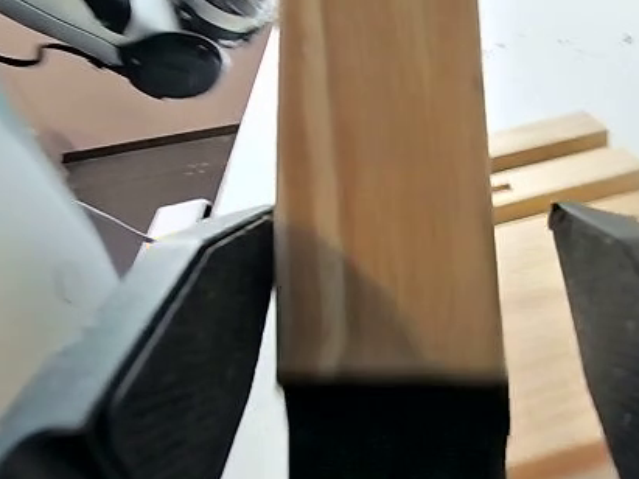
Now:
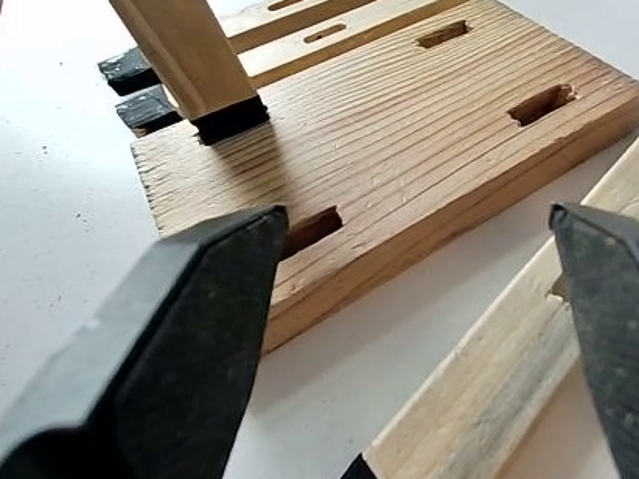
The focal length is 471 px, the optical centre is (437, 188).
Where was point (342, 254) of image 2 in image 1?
hidden
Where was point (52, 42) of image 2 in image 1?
hidden
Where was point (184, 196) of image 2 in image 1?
hidden
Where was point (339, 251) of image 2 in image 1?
hidden
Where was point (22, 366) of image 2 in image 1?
hidden
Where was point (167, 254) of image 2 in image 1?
on the gripper
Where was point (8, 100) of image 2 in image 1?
[250, 180]
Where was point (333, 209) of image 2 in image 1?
hidden
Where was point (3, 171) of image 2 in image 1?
hidden
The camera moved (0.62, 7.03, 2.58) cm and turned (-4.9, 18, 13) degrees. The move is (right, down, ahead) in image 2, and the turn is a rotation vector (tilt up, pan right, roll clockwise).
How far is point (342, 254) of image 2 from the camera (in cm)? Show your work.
Same point in image 1: hidden, so can't triangulate
Estimated depth ~ 16.9 cm
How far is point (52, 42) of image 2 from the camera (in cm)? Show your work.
Same point in image 1: hidden, so can't triangulate
Estimated depth ~ 35.5 cm
